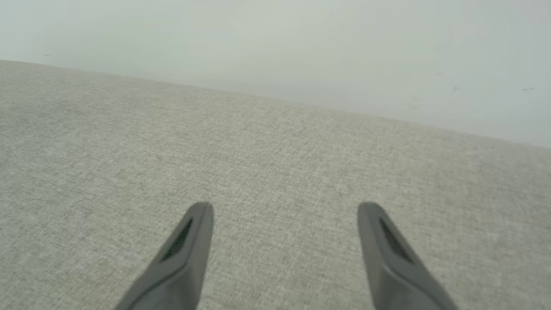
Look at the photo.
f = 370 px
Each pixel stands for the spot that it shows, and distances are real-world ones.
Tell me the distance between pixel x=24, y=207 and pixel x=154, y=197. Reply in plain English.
6.7 centimeters
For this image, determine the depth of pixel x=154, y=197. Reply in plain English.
It's roughly 18.9 centimeters from the lens.
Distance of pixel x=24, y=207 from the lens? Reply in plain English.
18.5 centimeters from the camera.
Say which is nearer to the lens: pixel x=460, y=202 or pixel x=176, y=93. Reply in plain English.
Pixel x=460, y=202 is nearer.
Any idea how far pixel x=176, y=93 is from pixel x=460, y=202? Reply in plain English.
Around 24.6 centimeters, point to point.
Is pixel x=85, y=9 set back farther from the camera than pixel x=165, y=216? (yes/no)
Yes.
